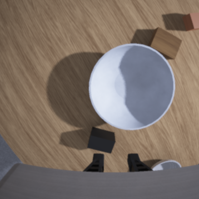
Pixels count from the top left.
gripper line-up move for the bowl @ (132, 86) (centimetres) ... 4.2 to the right / 4.3 up
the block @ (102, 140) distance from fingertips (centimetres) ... 15.3
